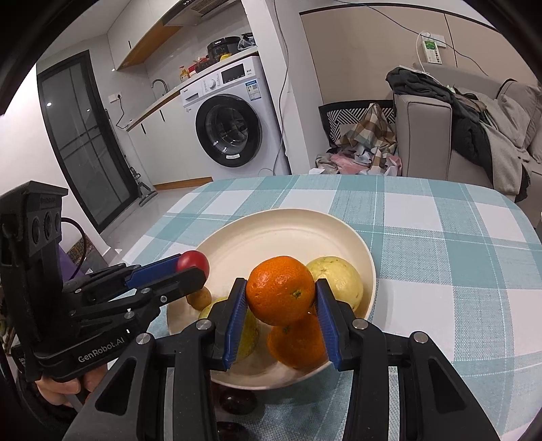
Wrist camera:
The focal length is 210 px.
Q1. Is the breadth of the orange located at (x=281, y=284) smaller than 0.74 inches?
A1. no

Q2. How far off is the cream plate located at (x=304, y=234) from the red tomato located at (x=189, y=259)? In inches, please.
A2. 5 inches

